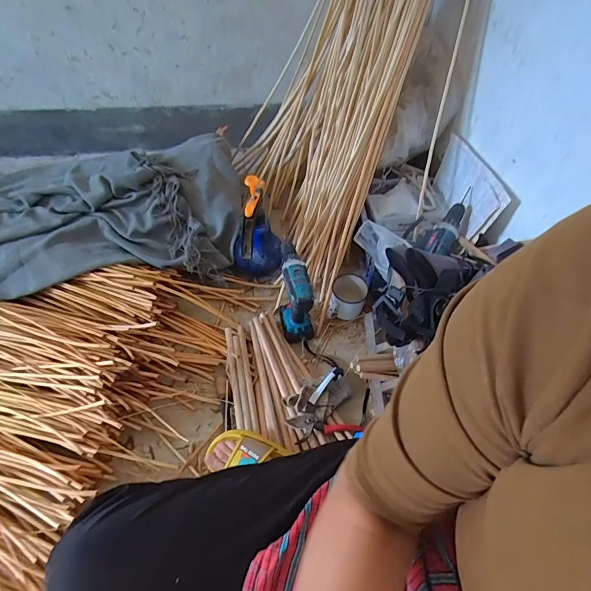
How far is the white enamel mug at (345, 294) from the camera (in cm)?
101.8
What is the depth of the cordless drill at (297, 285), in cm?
93.3
